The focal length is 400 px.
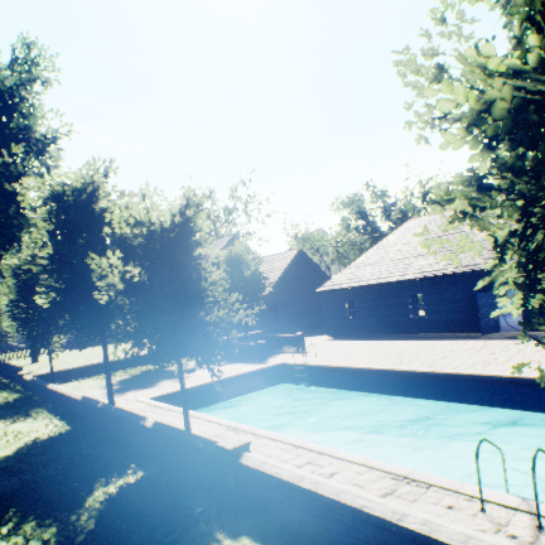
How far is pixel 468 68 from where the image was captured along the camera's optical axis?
4552mm

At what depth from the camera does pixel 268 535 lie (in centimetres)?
551

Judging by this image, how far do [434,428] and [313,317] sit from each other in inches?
1034

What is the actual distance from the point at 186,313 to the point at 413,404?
32.7ft

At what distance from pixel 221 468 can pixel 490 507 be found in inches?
162

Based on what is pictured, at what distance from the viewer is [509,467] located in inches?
409

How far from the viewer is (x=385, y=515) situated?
444 cm

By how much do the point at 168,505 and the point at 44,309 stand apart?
16848 millimetres

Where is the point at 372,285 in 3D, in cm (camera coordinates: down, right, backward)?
(104, 655, -2750)

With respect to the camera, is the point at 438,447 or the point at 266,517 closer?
the point at 266,517

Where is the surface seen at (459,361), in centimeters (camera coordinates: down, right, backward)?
(354, 719, -1606)

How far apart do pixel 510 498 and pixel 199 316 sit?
6956 mm

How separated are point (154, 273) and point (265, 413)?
12.5 metres

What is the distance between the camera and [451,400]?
14.3m

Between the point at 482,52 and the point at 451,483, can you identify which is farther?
the point at 451,483

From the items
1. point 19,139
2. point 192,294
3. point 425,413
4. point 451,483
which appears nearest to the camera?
point 451,483

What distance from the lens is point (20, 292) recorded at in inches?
780

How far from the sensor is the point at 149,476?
7.83 m

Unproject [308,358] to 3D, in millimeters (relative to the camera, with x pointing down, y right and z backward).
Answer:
(4587, 1800, -20871)

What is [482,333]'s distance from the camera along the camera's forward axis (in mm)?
22098

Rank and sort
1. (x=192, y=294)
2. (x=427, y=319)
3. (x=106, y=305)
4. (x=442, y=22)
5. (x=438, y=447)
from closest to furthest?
1. (x=442, y=22)
2. (x=192, y=294)
3. (x=438, y=447)
4. (x=106, y=305)
5. (x=427, y=319)

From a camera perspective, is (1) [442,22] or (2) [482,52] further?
(1) [442,22]

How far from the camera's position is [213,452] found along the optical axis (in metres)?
6.95
